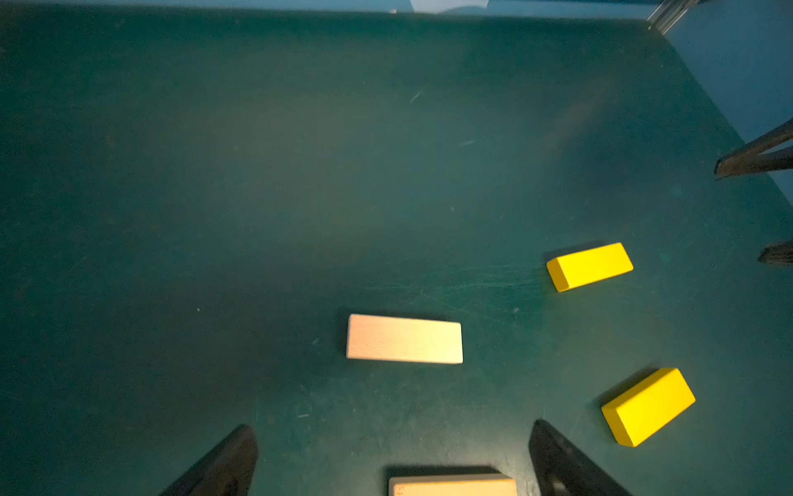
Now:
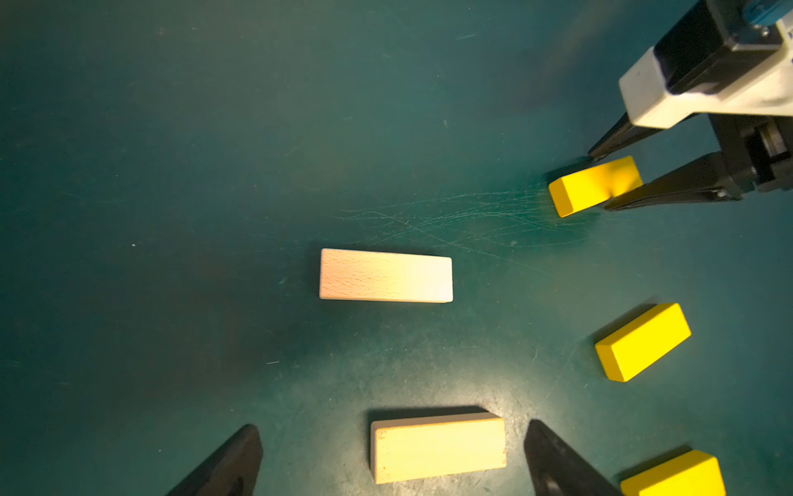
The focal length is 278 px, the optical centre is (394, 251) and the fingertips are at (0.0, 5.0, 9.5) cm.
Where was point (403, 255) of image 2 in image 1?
[418, 320]
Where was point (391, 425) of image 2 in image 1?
[408, 482]
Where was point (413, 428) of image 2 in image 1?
[429, 485]
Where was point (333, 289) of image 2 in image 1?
[359, 350]
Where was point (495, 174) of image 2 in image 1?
[497, 250]
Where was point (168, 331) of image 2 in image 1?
[217, 384]
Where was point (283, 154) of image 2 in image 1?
[320, 236]
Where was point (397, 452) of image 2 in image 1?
out of view
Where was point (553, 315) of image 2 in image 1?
[557, 378]
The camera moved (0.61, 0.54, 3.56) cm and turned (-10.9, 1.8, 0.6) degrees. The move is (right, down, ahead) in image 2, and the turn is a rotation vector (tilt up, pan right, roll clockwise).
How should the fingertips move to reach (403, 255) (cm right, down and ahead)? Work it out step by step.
Match in image 1: (418, 320)
Lens distortion: small, but non-square pixels can throw off triangulation
Depth: about 17.5 cm
Right of the camera = (x - centre x) * depth / focal length = (403 - 394) * 17.5 / 278 = 0.6 cm
Down from the camera = (y - centre y) * depth / focal length = (255 - 251) * 17.5 / 278 = 0.3 cm
From the fingertips = (right, down, depth) - fingertips = (0.6, 0.3, 17.5) - (0.0, 5.0, 9.5) = (0.6, -4.7, 8.0) cm
Would closing now pinch that exact spot? no
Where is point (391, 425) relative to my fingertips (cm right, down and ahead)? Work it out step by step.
Match in image 1: (408, 482)
Lens distortion: small, but non-square pixels can throw off triangulation
Depth: about 16.8 cm
Right of the camera: about -0.1 cm
Down from the camera: about 9.9 cm
From the fingertips = (right, down, depth) - fingertips = (-0.1, 9.9, 16.8) - (0.0, 5.0, 9.5) = (-0.1, 4.9, 7.3) cm
Would closing now pinch that exact spot? no
